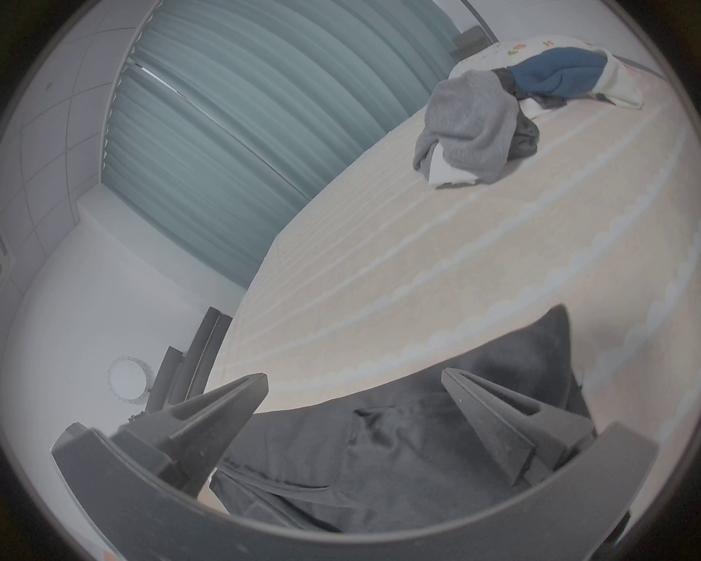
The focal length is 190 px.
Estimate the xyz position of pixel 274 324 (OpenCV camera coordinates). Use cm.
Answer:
(-18.9, 10.9, 44.5)

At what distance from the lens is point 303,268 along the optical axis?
1.683 ft

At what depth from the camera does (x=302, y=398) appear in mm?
234

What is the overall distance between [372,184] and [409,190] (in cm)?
20.6

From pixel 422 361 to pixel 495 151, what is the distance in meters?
0.250

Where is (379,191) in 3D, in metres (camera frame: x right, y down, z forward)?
(0.072, -0.221, 0.441)

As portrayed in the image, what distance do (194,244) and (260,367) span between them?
7.526 feet

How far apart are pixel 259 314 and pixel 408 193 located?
1.842 feet

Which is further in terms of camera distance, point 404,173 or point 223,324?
point 223,324

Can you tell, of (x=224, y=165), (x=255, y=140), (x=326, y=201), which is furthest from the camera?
(x=224, y=165)

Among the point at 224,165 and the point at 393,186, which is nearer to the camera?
the point at 393,186

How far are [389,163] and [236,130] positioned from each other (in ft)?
4.379

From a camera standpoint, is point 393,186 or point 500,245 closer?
point 500,245

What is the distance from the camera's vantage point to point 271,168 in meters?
1.283

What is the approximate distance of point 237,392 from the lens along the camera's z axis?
0.212 ft

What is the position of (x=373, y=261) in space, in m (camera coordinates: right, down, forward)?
(0.036, -0.031, 0.296)

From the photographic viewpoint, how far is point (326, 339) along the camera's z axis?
0.272 meters

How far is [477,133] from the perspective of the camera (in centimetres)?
16.9

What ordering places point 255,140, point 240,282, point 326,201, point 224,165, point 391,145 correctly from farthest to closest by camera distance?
point 240,282
point 224,165
point 255,140
point 326,201
point 391,145

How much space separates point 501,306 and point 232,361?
0.717m

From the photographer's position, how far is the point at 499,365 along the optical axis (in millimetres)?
101

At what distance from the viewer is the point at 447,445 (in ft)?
0.302

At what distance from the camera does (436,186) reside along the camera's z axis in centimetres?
26.9
